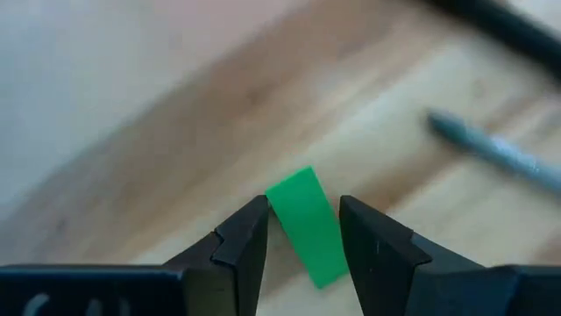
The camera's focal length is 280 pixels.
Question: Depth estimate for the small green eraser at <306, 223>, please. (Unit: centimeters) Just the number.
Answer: 10.8

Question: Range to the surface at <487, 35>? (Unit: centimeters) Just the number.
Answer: 11.3

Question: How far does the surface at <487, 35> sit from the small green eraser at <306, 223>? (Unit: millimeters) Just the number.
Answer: 105

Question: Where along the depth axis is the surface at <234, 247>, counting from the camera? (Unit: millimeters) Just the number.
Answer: 66

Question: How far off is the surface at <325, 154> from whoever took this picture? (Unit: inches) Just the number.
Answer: 4.4

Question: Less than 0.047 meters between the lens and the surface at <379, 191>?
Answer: Nope

